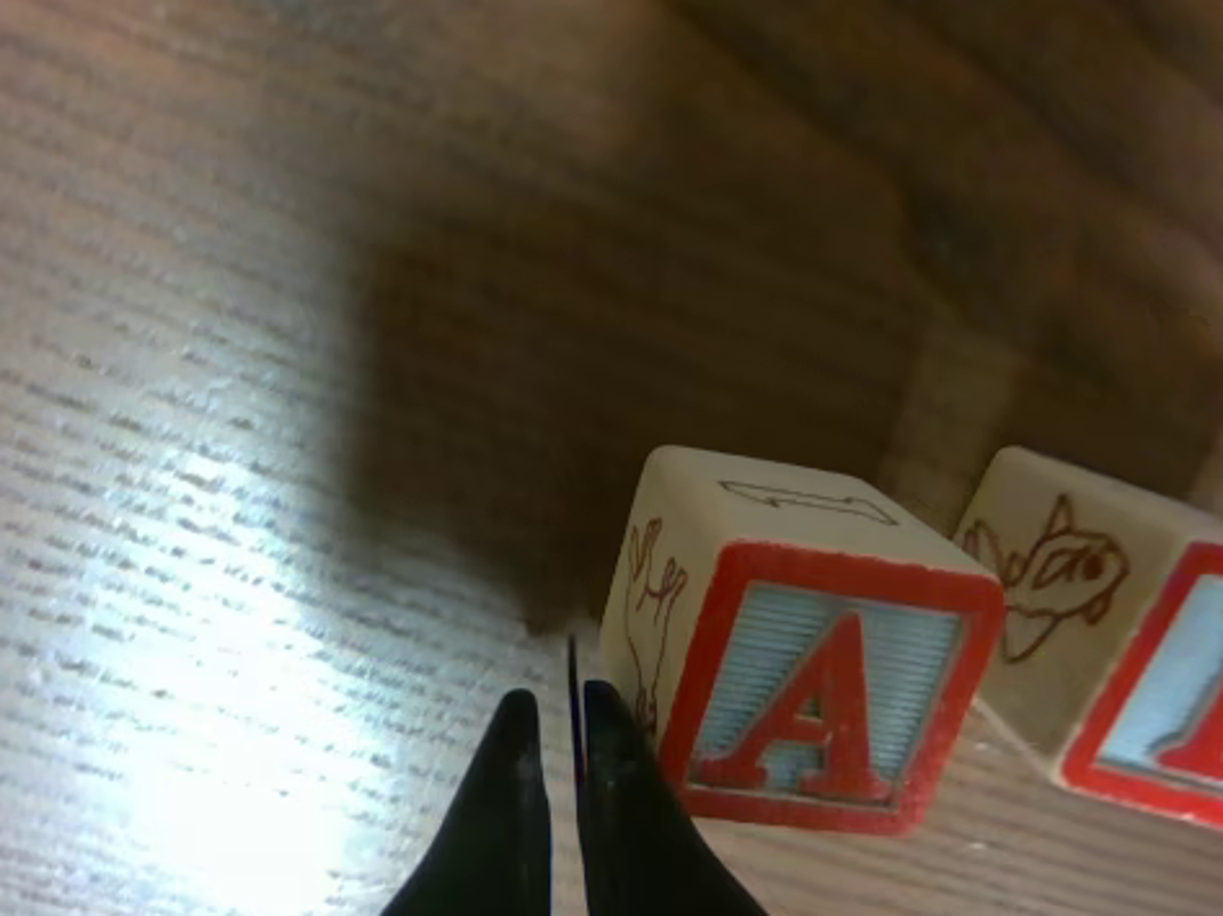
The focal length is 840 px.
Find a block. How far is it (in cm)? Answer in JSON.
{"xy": [1182, 671], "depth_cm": 8.3}
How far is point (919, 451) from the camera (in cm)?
10.6
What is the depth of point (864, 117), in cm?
9.4
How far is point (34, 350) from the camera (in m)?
0.093
